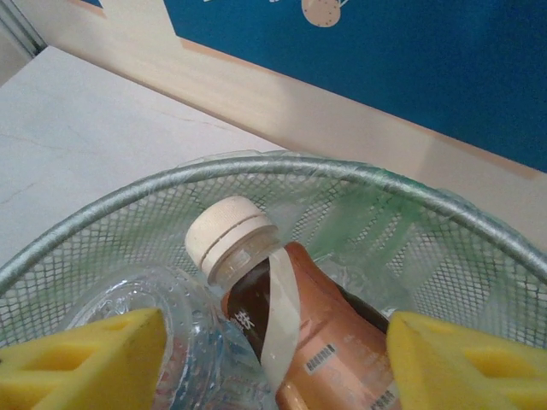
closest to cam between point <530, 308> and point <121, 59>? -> That would be point <530, 308>.
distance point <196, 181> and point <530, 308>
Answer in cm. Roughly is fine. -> Around 14 centimetres, point to point.
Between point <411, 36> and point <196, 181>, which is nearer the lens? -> Should be point <196, 181>.
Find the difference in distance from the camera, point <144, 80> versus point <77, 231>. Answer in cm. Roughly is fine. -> That's about 41 centimetres.
